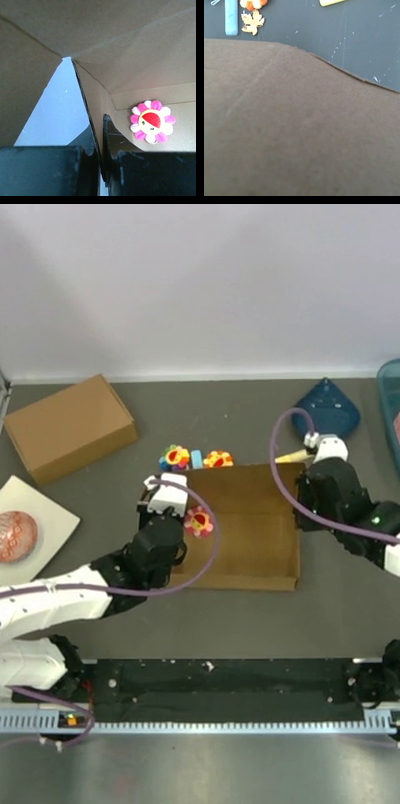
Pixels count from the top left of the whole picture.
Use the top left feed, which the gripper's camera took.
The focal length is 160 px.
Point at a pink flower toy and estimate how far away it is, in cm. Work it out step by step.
Position in the image: (152, 121)
Endpoints: (131, 116), (172, 126)
Apparent size = sqrt((172 - 131)^2 + (126 - 116)^2) = 42 px
Actual size ≈ 6.4 cm
Depth = focal length * actual size / apparent size = 160 * 6.4 / 42 = 24.4 cm
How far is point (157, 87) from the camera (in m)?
0.248
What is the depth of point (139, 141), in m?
0.251
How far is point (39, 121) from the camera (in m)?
0.307
